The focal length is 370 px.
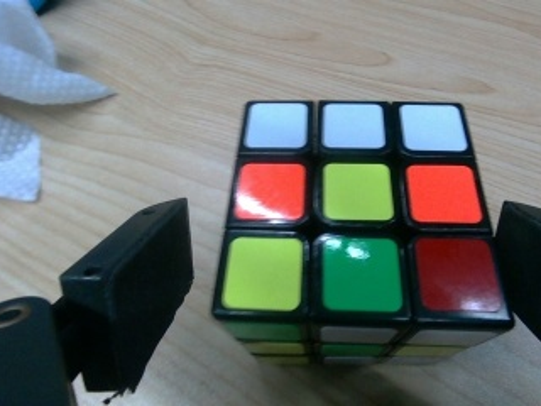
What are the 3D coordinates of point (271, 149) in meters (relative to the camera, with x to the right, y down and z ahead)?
(0.000, -0.012, 0.086)

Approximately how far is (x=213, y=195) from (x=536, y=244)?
11.1 cm

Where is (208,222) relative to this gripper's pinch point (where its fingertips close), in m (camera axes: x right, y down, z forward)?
(-0.042, 0.001, 0.033)

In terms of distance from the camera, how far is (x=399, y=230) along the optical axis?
0.240 feet

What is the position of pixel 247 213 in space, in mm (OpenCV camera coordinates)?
(-5, 2, 78)

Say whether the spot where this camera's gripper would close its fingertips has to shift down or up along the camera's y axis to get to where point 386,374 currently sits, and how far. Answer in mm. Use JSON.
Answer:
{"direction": "down", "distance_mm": 46}

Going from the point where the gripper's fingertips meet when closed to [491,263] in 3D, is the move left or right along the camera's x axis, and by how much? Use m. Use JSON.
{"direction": "right", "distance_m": 0.022}

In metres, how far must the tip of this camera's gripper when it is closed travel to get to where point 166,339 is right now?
0.07

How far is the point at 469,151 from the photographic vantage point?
79 millimetres

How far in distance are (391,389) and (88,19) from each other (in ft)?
0.81

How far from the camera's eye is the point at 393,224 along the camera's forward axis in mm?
73

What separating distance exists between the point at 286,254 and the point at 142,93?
0.475ft

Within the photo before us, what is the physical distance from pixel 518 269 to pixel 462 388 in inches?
1.89

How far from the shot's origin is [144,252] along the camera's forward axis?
0.07 metres

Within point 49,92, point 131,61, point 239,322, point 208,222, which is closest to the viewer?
point 239,322

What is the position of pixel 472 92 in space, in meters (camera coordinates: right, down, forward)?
(0.094, -0.052, 0.163)

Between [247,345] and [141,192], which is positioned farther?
[141,192]

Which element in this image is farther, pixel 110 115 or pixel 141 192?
pixel 110 115

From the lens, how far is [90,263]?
0.07 metres

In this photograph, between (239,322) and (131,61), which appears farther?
(131,61)

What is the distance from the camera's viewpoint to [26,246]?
148 mm

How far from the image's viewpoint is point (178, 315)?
0.13m

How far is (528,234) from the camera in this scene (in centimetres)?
7.5

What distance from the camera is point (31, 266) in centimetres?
14.3

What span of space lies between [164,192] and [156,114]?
45mm

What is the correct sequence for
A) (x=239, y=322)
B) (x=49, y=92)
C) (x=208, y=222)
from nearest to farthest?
1. (x=239, y=322)
2. (x=208, y=222)
3. (x=49, y=92)

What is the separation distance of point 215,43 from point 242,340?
0.548 ft
